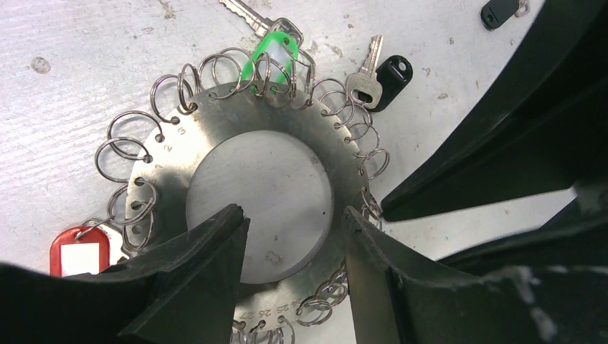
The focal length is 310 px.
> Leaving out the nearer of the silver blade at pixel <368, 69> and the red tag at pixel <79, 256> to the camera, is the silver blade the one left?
yes
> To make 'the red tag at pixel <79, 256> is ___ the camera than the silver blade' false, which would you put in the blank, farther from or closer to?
farther from
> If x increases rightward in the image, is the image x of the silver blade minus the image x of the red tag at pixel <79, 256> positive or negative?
positive
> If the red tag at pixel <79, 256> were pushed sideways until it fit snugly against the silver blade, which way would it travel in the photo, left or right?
right
